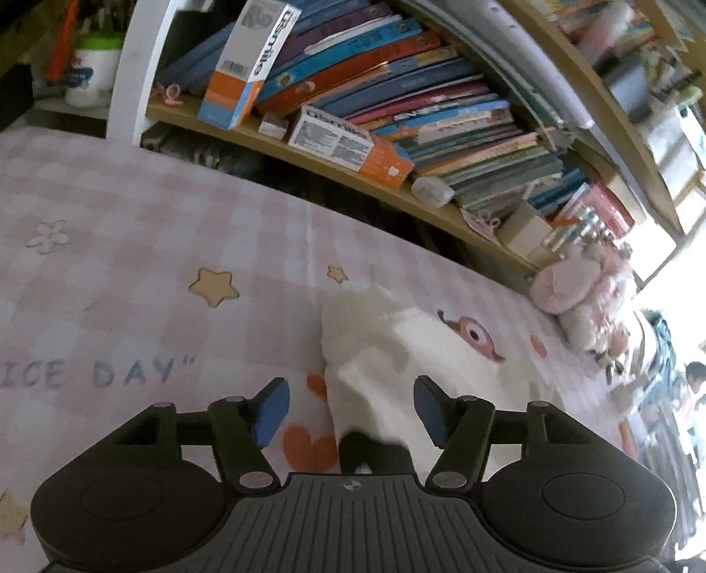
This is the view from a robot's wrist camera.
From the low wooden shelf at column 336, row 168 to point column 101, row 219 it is 242 millimetres.
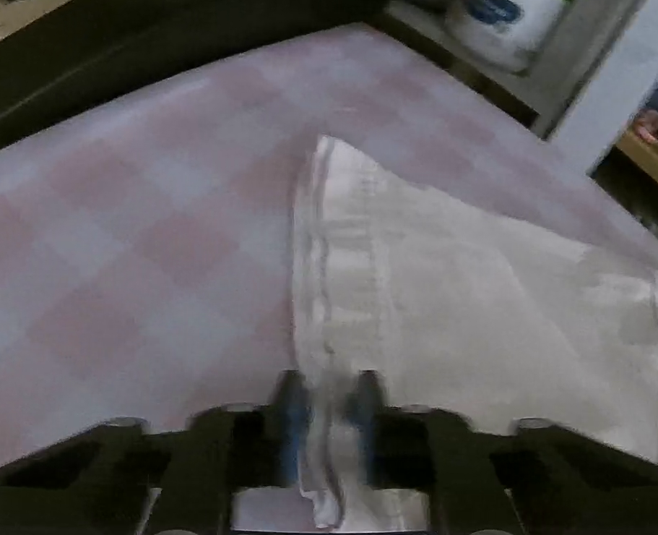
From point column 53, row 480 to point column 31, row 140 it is 164 millimetres.
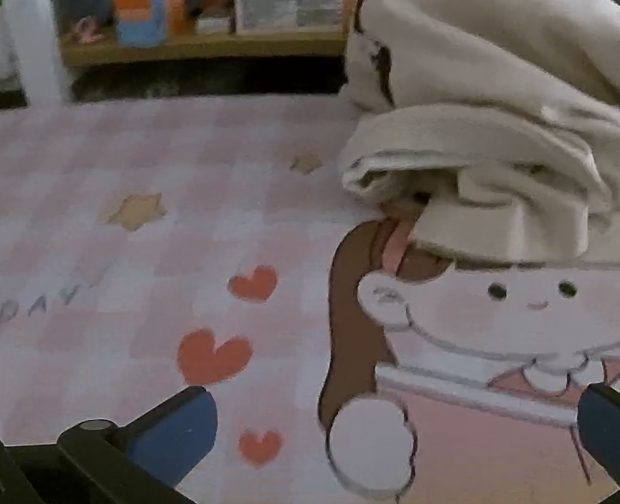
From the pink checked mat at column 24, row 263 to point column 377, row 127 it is 211 millimetres.
